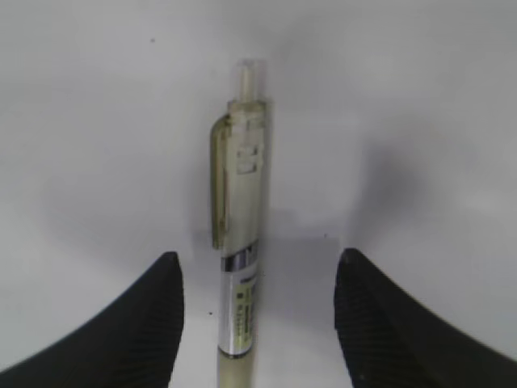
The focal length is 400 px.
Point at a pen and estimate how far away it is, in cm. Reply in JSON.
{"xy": [237, 132], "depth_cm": 10.8}
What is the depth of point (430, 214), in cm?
11.9
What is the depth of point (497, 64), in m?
0.102
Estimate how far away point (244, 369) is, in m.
0.140
